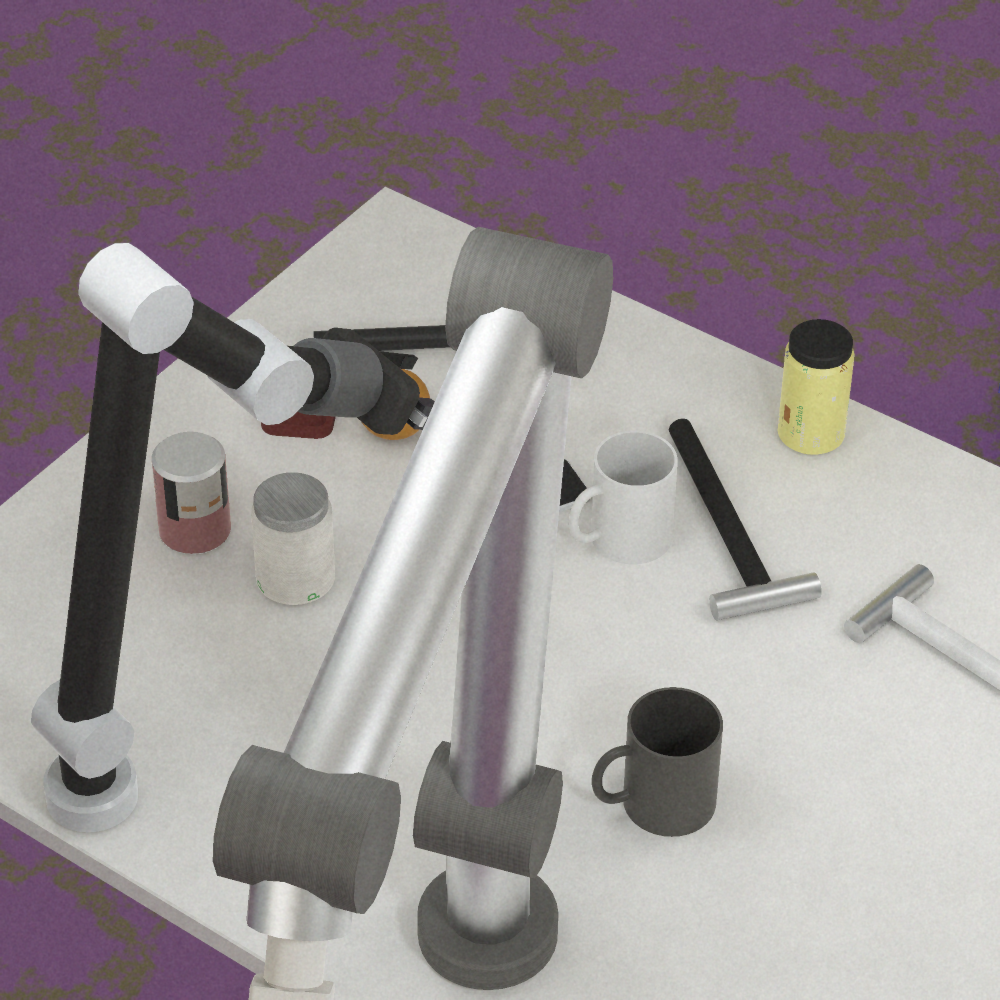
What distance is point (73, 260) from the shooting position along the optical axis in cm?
478.3

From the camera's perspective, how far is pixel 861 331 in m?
4.67

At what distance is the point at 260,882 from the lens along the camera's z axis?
2045mm

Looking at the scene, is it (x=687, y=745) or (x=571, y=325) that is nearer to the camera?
(x=571, y=325)

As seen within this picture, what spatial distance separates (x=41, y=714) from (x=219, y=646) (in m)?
0.27

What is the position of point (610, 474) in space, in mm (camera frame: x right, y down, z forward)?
(113, -26, 3014)

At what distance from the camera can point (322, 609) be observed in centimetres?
295.2

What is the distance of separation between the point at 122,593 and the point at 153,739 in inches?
10.87

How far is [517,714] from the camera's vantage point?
7.998ft

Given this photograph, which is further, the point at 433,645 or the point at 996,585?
the point at 996,585

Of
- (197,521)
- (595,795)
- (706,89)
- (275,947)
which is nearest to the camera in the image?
(275,947)

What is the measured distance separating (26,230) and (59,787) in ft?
7.38

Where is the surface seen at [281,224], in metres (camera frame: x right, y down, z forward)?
(-0.361, -0.455, 4.853)

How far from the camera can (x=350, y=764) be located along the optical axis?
205.1 centimetres

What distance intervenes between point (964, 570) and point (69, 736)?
936 mm

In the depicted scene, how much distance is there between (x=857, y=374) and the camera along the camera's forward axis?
4595mm

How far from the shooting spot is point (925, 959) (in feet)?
8.68
